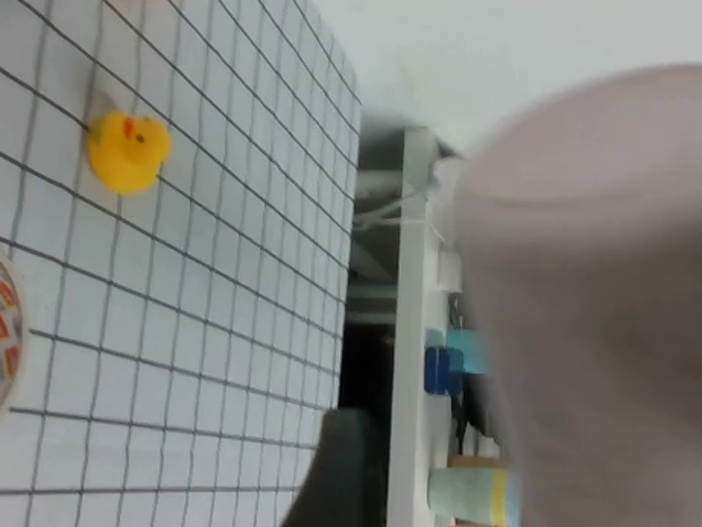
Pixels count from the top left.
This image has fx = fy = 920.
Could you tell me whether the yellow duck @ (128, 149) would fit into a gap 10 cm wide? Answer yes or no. yes
